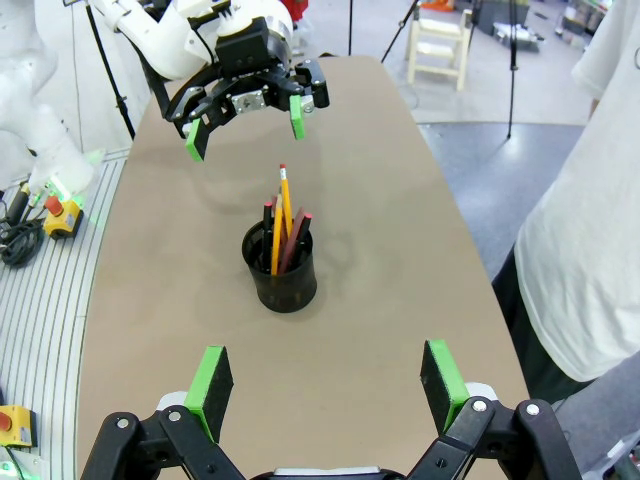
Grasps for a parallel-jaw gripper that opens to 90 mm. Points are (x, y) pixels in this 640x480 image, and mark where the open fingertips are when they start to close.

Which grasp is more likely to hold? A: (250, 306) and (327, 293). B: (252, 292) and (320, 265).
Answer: B

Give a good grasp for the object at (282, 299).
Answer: [[247, 288], [321, 273]]

